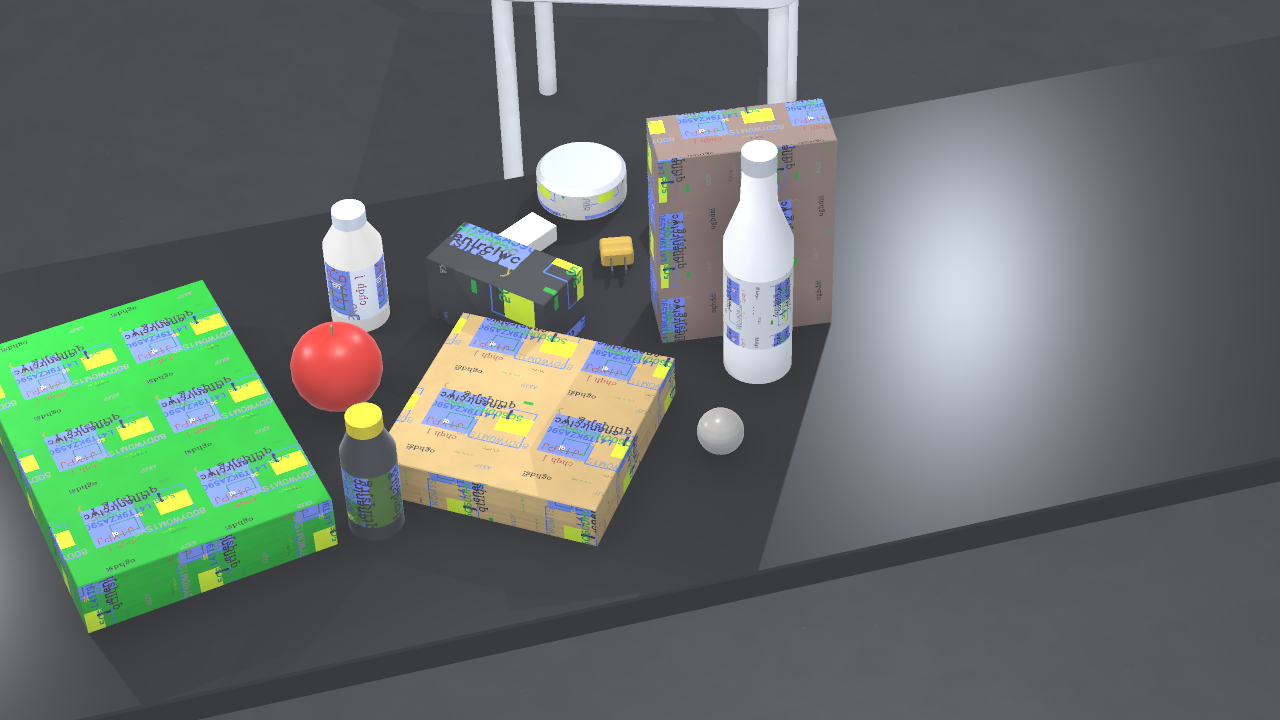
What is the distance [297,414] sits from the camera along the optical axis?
7.383 feet

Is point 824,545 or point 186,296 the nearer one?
point 824,545

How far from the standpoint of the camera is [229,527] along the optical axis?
207.3 centimetres

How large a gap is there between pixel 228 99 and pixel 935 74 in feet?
3.69

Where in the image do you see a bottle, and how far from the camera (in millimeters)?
[370, 475], 2084 millimeters

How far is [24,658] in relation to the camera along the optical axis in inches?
80.49

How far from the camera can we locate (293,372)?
87.55 inches

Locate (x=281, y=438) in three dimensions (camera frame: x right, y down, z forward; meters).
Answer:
(-0.297, 0.065, 2.150)

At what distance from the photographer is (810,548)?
2.12m

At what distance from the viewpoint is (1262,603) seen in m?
3.26

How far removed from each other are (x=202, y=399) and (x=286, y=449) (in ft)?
0.33

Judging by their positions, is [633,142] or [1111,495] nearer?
[1111,495]

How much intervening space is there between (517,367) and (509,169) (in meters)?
1.54

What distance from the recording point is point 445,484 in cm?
213.6

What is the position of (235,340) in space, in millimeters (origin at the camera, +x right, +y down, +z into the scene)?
(-350, -17, 2244)

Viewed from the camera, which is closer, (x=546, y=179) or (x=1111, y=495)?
(x=1111, y=495)

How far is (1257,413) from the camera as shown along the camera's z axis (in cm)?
222.3

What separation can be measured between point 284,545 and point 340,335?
20.8cm
